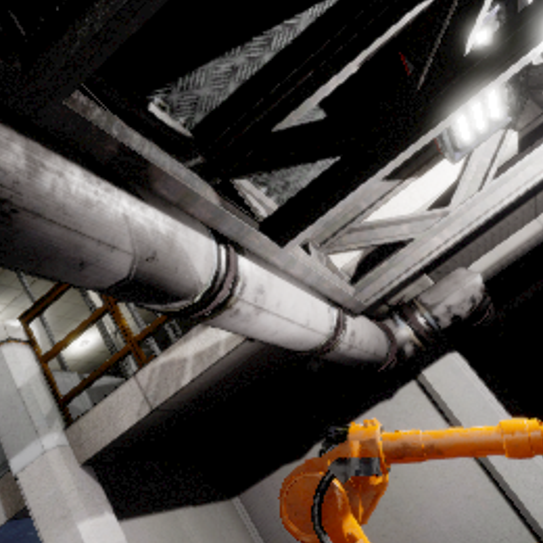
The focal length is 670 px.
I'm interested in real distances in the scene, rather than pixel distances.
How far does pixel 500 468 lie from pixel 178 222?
6564mm

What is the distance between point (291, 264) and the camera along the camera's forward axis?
3873mm

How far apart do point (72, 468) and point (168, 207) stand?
4.09 meters

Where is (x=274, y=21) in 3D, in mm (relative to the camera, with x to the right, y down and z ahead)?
(-1, -1265, 3388)

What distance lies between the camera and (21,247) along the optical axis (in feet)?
6.68

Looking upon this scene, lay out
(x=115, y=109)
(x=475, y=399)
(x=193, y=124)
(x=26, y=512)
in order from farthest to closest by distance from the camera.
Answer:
1. (x=475, y=399)
2. (x=26, y=512)
3. (x=193, y=124)
4. (x=115, y=109)

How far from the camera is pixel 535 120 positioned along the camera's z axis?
538 centimetres

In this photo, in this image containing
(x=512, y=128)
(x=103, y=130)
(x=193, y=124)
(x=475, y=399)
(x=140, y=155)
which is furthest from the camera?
(x=475, y=399)

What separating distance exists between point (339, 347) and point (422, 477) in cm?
395

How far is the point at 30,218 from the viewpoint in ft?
6.43

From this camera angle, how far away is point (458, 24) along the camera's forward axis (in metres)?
3.58

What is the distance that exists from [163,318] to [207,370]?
2.19 ft

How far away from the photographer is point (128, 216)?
2.41 meters

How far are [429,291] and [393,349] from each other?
2.57 feet

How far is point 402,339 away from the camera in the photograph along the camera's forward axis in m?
7.20

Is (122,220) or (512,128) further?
(512,128)

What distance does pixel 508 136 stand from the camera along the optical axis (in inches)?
211

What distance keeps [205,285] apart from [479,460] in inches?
250

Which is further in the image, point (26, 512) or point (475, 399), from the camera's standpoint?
point (475, 399)

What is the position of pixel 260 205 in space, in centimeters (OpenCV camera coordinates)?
(-10, -42, 430)

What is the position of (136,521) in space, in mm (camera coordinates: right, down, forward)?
(-1447, 2624, 6972)

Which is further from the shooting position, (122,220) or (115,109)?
(115,109)

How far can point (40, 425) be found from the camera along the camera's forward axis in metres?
6.07
